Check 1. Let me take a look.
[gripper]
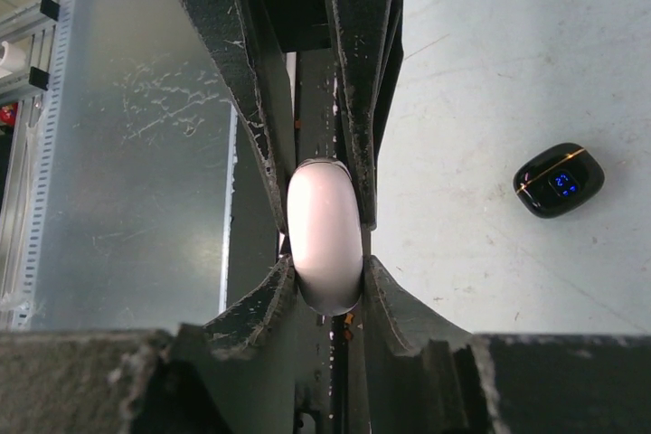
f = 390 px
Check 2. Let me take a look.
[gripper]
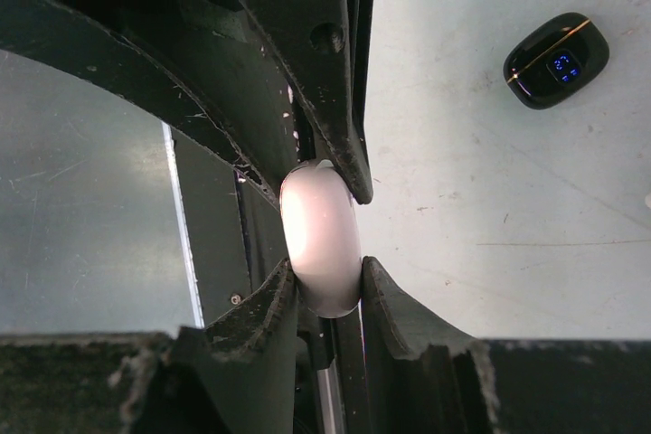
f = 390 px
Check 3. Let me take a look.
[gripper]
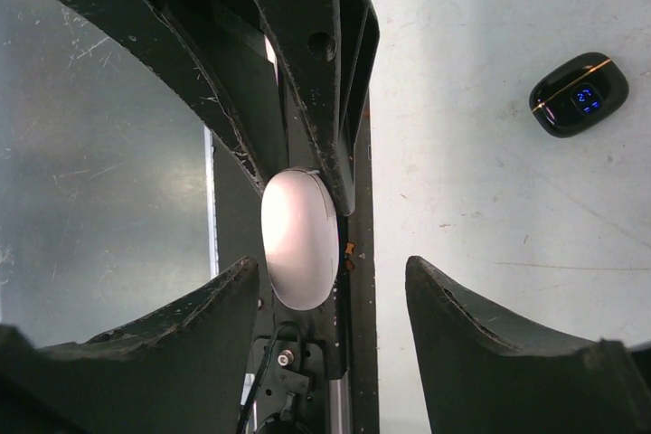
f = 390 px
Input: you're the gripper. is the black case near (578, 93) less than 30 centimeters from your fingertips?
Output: Yes.
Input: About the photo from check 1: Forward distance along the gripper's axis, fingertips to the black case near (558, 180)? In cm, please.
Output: 10.8 centimeters.
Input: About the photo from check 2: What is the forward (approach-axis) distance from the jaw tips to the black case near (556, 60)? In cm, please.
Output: 13.4 centimeters.
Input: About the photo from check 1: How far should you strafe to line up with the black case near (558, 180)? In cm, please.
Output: Right 15.7 centimeters.
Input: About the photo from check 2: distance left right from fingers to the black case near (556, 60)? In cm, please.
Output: Right 13.2 centimeters.
